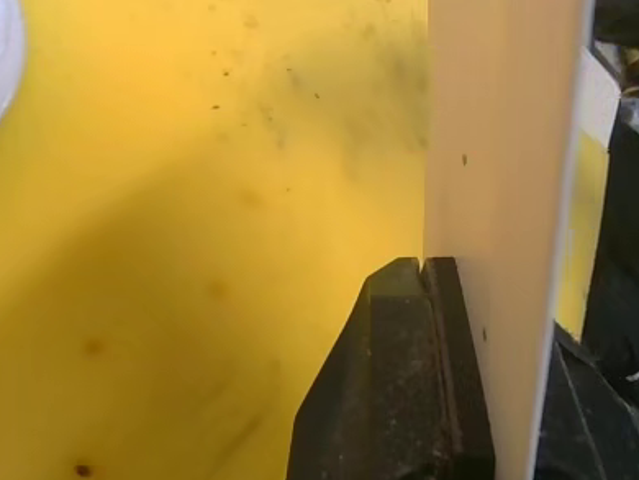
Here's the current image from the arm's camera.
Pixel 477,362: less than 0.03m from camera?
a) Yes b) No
b) No
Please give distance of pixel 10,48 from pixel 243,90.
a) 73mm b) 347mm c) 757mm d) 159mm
a) 73mm
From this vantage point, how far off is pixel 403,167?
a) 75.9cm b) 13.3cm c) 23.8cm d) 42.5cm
c) 23.8cm
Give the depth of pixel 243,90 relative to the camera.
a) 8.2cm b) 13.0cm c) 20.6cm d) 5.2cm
c) 20.6cm
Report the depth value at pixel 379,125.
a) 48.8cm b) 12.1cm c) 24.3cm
c) 24.3cm
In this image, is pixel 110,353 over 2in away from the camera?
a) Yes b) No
a) Yes
